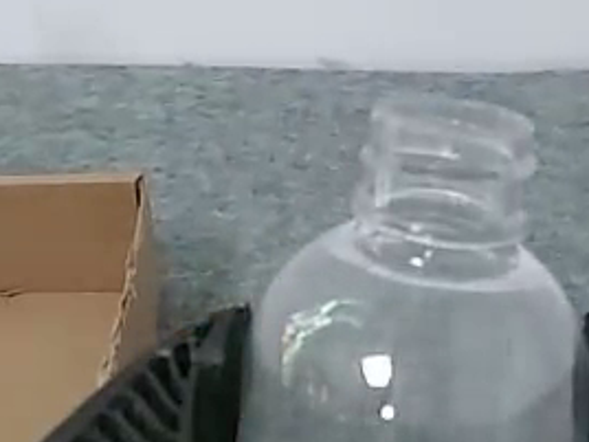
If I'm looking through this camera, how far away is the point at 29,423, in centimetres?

33.5 centimetres.

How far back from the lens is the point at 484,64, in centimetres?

47.4 centimetres.

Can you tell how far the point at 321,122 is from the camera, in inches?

17.7 inches.

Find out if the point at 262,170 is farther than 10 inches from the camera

Yep.

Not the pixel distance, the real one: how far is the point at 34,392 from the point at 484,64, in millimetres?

256 millimetres.

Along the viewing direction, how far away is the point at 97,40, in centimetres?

49.0 centimetres.

